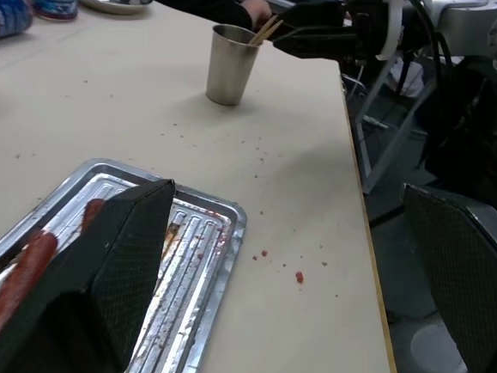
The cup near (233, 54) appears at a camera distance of 396 millimeters.
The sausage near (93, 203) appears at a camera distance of 242 millimeters.
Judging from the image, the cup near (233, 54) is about 102 millimeters long.
